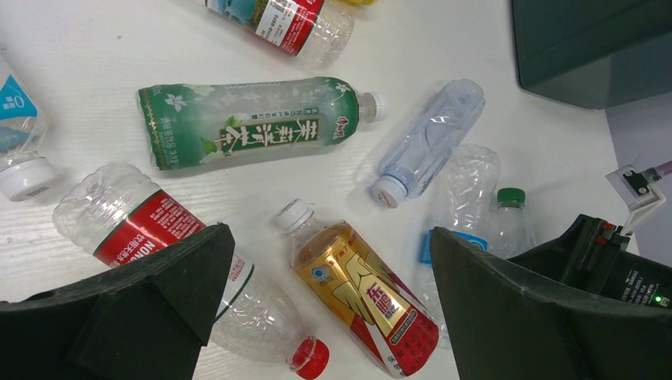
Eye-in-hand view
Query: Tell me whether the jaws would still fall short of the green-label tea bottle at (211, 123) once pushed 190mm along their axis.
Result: no
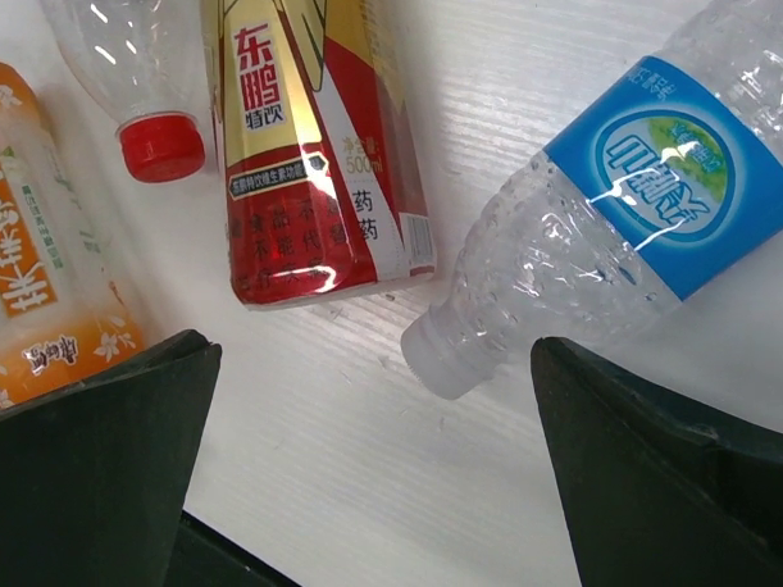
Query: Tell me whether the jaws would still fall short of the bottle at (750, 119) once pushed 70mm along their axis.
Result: no
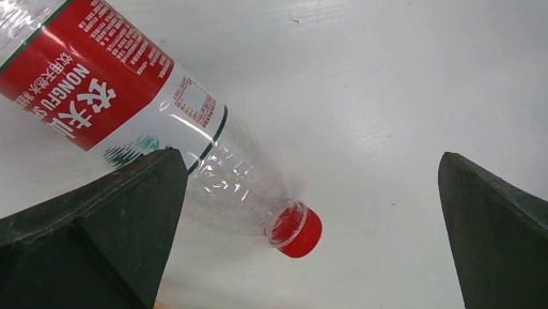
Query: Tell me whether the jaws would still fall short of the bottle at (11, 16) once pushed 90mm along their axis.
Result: no
